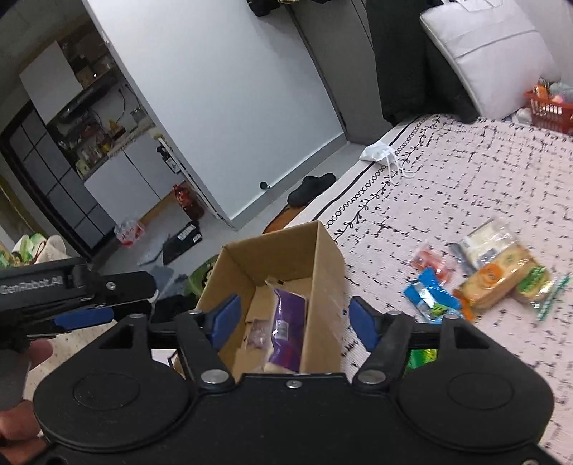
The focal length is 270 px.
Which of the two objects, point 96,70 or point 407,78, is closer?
point 407,78

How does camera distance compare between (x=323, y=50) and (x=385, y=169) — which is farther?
(x=323, y=50)

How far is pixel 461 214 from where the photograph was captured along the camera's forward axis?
326 millimetres

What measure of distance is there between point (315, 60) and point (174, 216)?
152.7cm

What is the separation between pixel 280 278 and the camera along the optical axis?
39.8cm

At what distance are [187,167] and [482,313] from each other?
4.473 feet

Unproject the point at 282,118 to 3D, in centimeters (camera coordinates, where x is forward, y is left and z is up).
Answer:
(137.1, 6.5, 64.6)

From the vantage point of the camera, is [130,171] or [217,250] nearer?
[217,250]

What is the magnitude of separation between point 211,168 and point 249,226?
371 millimetres

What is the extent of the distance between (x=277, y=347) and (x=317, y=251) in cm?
11.2

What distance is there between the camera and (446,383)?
48mm

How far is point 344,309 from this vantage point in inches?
12.75

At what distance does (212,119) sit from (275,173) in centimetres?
47.2

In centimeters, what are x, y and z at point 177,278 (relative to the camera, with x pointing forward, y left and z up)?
(137.2, 65.0, -23.9)

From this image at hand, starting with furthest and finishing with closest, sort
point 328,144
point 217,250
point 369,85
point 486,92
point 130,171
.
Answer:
1. point 130,171
2. point 328,144
3. point 217,250
4. point 369,85
5. point 486,92

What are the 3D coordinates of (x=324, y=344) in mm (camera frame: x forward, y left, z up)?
(229, -28, -99)

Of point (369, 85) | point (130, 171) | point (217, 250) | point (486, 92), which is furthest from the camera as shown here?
point (130, 171)

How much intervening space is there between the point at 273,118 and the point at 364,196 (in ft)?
3.538

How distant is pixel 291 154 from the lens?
1486 millimetres

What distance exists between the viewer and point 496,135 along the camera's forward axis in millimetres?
375

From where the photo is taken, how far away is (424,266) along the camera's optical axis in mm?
295

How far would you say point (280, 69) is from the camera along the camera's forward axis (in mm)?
1252

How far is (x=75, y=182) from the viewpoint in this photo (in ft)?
6.921
